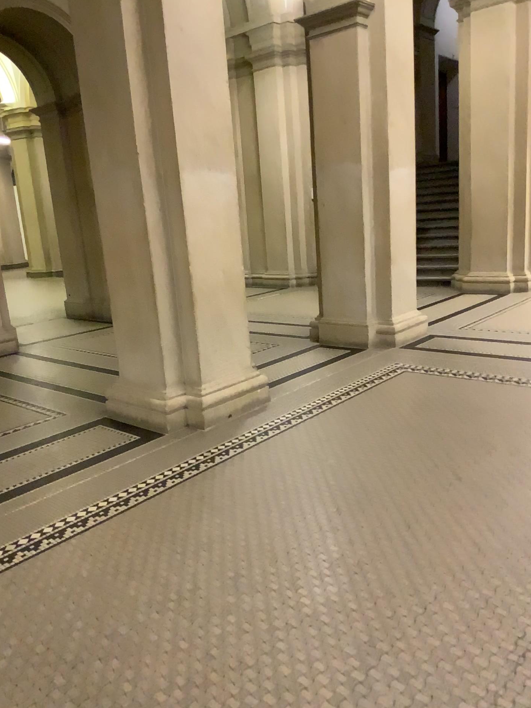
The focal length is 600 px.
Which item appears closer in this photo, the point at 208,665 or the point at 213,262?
the point at 208,665

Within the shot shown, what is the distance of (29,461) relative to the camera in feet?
12.4

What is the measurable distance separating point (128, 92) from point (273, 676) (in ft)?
11.2

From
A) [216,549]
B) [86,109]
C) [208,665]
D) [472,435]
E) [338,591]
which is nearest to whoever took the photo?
[208,665]

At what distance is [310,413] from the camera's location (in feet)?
14.2

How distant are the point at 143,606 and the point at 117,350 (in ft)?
7.81

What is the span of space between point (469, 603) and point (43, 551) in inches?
72.4

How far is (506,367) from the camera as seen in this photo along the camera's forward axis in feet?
16.0

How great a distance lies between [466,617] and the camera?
83.2 inches

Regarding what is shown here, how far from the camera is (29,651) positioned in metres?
2.09

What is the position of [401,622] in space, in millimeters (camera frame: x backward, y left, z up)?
(-2107, -472, -936)

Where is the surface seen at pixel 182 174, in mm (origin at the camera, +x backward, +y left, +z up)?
(-3929, 544, 1177)

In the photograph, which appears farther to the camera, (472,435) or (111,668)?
(472,435)

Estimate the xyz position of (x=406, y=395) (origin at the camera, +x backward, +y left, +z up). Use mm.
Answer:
(-4516, -1060, -315)

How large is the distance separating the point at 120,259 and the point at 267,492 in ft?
6.61

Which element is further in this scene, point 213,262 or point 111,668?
point 213,262

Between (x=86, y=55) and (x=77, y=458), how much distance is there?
2.65 meters

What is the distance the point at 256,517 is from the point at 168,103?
8.67 ft

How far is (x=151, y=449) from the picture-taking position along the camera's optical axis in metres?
3.86

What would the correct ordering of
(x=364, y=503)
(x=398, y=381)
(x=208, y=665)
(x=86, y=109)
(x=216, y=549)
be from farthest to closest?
1. (x=398, y=381)
2. (x=86, y=109)
3. (x=364, y=503)
4. (x=216, y=549)
5. (x=208, y=665)

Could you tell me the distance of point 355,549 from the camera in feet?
8.46

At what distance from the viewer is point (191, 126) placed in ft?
12.8

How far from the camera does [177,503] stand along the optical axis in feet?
10.2
